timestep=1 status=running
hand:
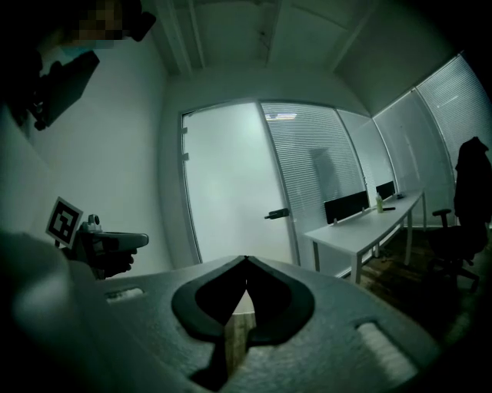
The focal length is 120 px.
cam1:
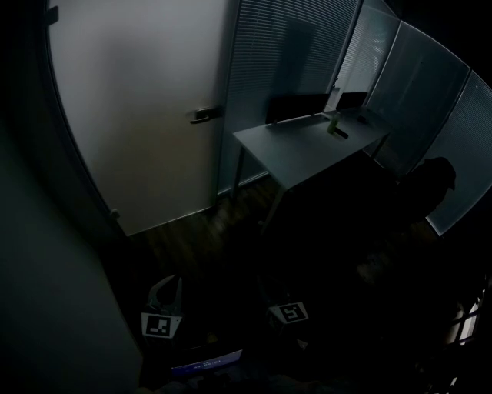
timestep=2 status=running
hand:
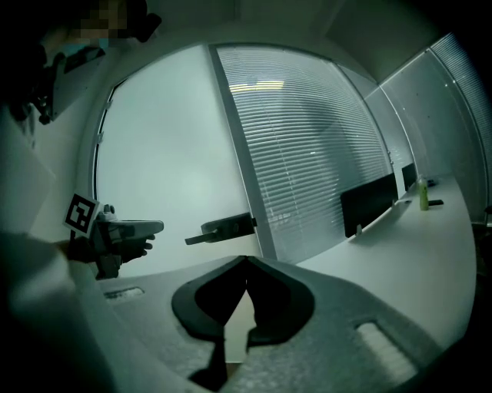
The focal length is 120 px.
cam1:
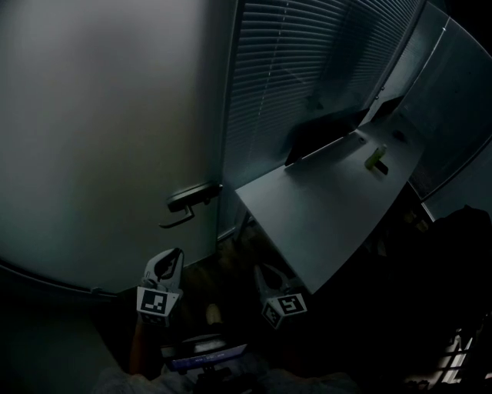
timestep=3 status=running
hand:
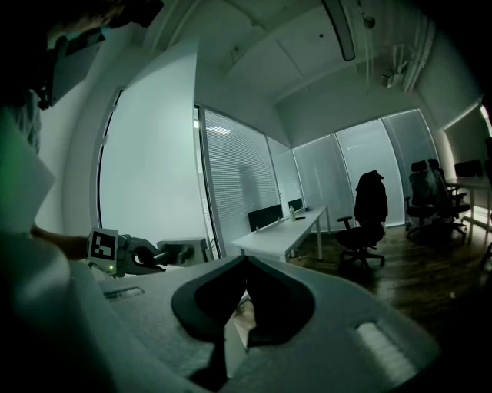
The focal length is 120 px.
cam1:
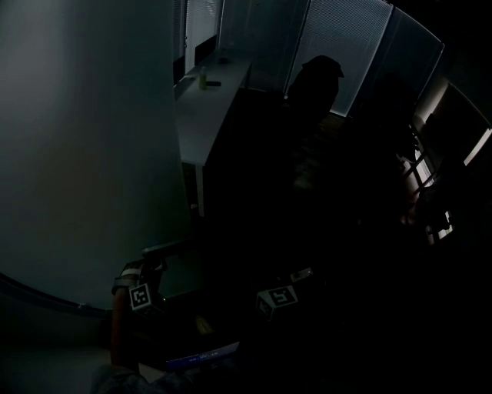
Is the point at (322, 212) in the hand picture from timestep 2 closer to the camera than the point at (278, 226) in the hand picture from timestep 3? yep
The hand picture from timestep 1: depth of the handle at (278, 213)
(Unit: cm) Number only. 94.6
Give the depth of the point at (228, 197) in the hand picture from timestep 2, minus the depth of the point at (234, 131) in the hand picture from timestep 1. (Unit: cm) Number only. -63.4
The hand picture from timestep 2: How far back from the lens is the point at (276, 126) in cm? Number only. 49.5
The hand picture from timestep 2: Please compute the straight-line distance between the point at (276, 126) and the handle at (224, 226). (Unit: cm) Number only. 50.3
